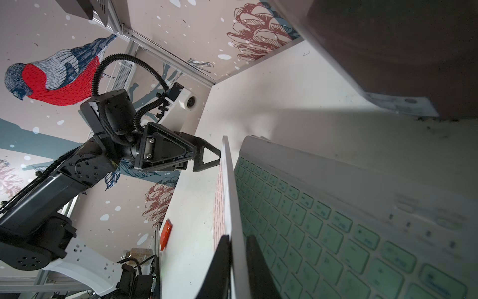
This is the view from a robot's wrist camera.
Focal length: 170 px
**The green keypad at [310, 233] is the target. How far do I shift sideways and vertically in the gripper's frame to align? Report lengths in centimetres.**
Right by 5.8 centimetres / down by 3.1 centimetres.

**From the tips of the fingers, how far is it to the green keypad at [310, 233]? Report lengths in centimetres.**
Approximately 7.3 centimetres.

